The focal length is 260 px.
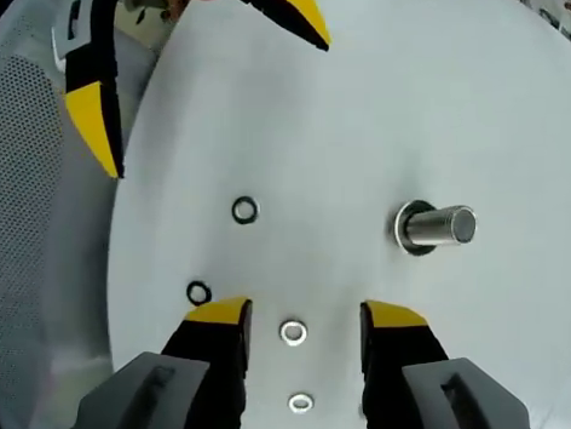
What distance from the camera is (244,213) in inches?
6.81

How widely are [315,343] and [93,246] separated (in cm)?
19.7

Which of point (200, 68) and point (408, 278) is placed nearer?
point (408, 278)

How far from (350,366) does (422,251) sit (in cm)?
9.7

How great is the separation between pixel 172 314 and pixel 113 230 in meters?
0.08

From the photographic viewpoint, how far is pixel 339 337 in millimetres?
162

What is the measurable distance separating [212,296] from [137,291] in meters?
0.07

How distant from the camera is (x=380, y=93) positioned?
176 mm

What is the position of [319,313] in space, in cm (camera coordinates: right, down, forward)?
(2.3, 6.7, 16.5)

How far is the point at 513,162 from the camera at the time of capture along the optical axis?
16.5 centimetres

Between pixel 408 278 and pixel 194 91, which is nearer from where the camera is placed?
pixel 408 278

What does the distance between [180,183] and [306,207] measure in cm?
9.3

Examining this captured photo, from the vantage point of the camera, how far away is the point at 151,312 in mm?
170

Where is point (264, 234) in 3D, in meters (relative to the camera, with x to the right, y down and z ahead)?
(-0.014, 0.013, 0.171)

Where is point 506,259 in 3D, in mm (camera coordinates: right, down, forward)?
(189, 45, 158)

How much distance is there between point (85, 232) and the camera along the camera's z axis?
17.2cm

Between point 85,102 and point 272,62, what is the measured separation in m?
0.15

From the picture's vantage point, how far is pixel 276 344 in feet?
0.54

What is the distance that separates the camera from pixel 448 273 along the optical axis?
16.2cm

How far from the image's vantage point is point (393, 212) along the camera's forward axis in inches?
6.61
